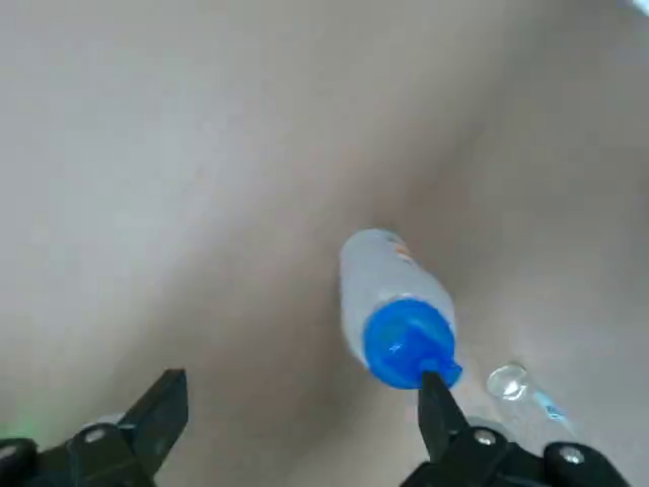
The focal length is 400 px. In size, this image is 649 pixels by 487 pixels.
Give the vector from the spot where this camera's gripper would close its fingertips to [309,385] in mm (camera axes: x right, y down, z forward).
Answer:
(-15, 139, 393)

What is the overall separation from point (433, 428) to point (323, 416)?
477 mm

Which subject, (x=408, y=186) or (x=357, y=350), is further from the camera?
(x=408, y=186)

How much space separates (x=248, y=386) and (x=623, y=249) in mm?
529

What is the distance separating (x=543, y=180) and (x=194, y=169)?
1.428ft

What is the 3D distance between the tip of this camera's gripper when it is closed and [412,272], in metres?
0.182

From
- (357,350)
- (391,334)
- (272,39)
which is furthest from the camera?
(272,39)

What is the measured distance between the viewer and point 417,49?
45.9 centimetres

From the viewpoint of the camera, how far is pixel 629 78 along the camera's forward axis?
46.3cm

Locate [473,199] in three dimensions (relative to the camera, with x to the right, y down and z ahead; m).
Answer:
(0.185, -0.063, 0.494)

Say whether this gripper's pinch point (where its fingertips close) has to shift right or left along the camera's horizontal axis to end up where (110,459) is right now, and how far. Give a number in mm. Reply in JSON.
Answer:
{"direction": "left", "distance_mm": 41}

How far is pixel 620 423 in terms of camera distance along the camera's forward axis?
0.551m

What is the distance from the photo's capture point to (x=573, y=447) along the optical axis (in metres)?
0.090

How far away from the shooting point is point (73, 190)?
49.2 cm

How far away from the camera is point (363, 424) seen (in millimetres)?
561

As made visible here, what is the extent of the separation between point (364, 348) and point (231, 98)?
0.352 metres

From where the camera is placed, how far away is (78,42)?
457 millimetres

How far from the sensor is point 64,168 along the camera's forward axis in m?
0.487

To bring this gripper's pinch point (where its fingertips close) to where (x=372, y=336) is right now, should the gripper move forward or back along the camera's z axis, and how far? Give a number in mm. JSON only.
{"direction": "forward", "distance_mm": 102}

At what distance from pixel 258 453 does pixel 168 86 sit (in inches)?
20.14

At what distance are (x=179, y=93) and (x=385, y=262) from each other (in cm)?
32.8

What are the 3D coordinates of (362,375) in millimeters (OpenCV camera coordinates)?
(50, 176, 546)

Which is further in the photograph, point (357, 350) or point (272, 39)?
point (272, 39)

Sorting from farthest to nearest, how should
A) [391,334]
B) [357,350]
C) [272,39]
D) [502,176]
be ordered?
[502,176] → [272,39] → [357,350] → [391,334]

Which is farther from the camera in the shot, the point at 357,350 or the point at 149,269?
the point at 149,269

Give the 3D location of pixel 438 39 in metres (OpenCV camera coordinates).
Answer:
(0.131, -0.246, 0.457)

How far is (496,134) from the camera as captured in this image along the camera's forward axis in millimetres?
478
